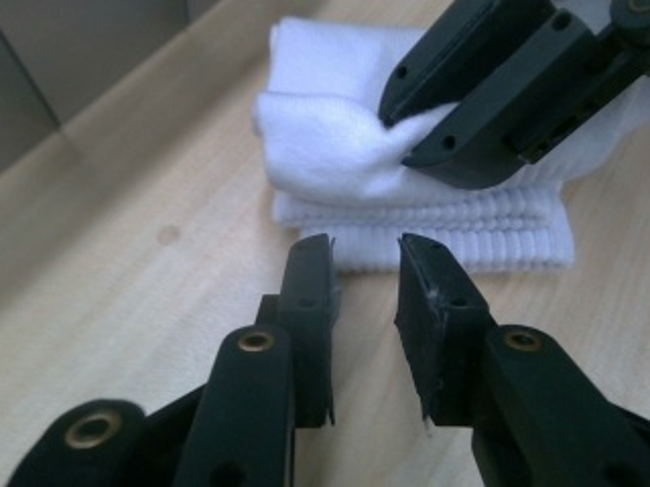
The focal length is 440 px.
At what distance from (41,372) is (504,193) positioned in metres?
0.122

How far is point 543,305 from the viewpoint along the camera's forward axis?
0.420 ft

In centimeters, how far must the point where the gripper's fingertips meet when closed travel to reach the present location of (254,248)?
3.2

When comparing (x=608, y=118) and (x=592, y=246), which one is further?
(x=592, y=246)

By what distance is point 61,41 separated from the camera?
115mm

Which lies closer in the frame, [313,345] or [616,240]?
[313,345]

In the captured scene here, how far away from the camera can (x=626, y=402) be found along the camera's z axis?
0.118 m

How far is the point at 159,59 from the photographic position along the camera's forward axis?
0.151 metres

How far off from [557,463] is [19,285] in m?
0.125

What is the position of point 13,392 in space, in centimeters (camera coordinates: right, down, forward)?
(-7.4, 3.5, 10.3)

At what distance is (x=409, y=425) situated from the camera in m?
0.110

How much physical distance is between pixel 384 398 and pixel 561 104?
7.7 centimetres

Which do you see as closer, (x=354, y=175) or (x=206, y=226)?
(x=354, y=175)

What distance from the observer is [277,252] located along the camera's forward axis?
0.126m

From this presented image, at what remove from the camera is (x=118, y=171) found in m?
0.131

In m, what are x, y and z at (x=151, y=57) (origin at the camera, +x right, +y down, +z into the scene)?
(-0.059, -0.063, 0.150)

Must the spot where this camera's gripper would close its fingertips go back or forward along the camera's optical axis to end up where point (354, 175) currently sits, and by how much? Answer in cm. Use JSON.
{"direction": "back", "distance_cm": 2.2}

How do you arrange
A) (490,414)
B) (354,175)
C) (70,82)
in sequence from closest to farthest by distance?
1. (490,414)
2. (354,175)
3. (70,82)

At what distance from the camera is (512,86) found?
3.14 inches

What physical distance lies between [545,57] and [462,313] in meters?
0.047

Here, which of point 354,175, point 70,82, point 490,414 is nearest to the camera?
point 490,414

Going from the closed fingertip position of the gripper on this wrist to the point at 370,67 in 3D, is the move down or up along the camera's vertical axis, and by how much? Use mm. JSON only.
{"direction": "up", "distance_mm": 49}

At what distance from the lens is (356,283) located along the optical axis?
119mm

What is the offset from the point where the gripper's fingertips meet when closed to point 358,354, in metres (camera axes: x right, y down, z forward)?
(0.000, 0.022, 0.002)

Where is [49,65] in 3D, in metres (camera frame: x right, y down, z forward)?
(-0.074, -0.047, 0.117)

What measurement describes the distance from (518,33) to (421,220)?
0.045 meters
